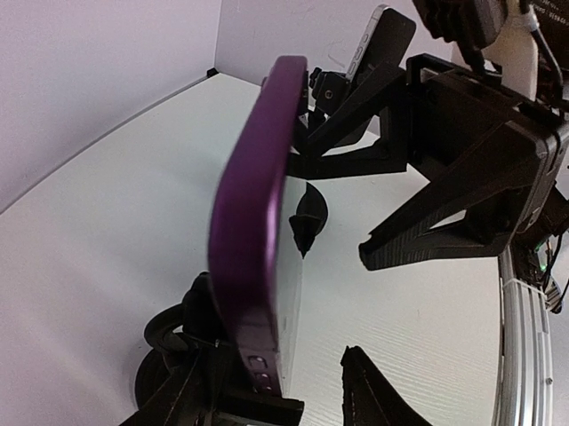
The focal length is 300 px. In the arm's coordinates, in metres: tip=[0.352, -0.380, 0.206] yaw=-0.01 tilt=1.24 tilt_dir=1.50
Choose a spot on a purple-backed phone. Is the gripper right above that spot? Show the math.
Purple-backed phone: at (253, 256)
Where the gripper would land: (235, 418)
Gap right in the picture ≈ -0.015 m (measured parallel to the ground, though from here the point appears right of the landing spot)
Gap up in the picture ≈ -0.004 m
Picture right, in the arm's axes = (cos(yaw), sin(yaw)) = (cos(-0.01), sin(-0.01)) = (1.000, -0.010)
Picture up, in the arm's axes = (-sin(yaw), cos(yaw)) = (0.010, 1.000)
Move = gap right * picture right + gap up * picture up = -0.015 * (1.000, -0.010) + (-0.004) * (0.010, 1.000) = (-0.015, -0.004) m
Goal = tip + move = (0.352, -0.380) + (-0.015, -0.004) = (0.337, -0.384) m
Length of the move = sqrt((-0.015)^2 + (-0.004)^2) = 0.016 m
Lined up (within 0.02 m)? 0.016 < 0.02, so yes
